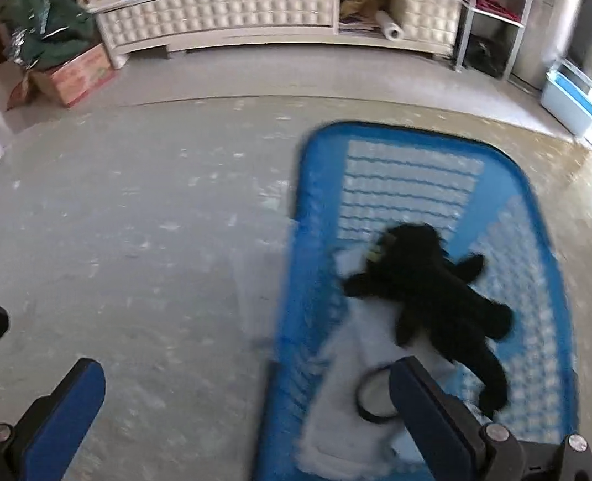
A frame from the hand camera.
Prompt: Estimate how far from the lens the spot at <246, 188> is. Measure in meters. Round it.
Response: About 0.40 m.

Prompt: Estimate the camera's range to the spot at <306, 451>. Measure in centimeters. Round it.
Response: Estimated at 22 cm.

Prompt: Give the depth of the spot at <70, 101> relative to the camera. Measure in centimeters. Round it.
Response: The camera is 122 cm from the spot at <70, 101>.

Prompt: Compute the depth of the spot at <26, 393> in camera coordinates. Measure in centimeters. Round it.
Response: About 25 cm from the camera.

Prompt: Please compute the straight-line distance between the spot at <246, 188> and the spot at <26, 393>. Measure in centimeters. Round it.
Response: 35 cm or so.

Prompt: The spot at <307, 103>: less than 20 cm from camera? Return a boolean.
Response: false

